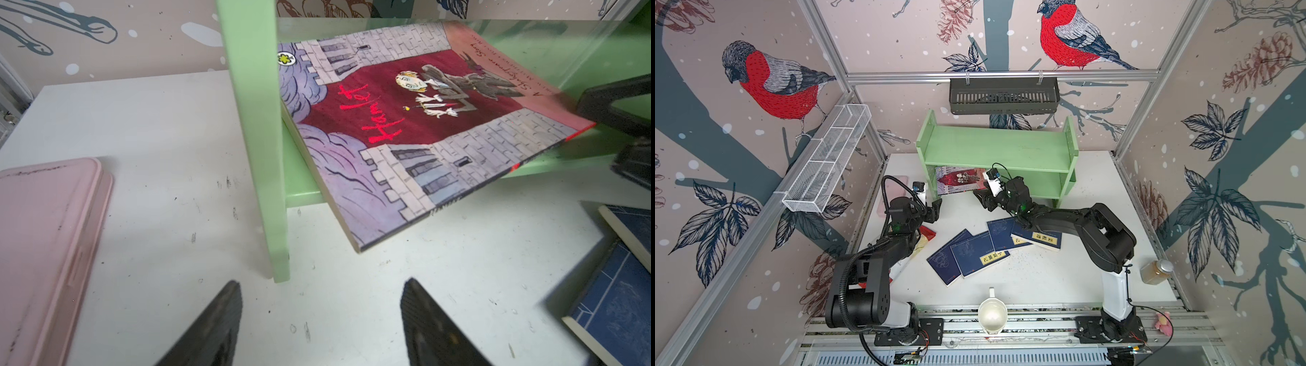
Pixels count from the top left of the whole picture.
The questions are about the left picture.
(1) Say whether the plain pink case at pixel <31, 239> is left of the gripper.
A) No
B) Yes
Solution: B) Yes
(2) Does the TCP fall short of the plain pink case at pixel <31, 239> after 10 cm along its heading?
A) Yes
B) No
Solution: B) No
